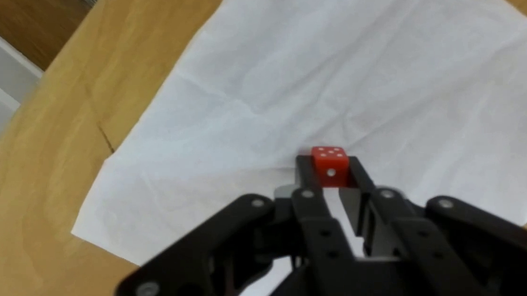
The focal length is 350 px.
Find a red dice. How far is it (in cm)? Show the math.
Location: (330, 166)
Edge pixels: (314, 166), (348, 166)
Span in pixels = 348 - 314 = 34 px
True span ~ 1.5 cm
Depth = focal length * true span / span in pixels = 350 * 1.5 / 34 = 15.4 cm
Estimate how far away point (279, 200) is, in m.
0.132
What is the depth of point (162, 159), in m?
0.178
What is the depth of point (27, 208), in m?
0.187
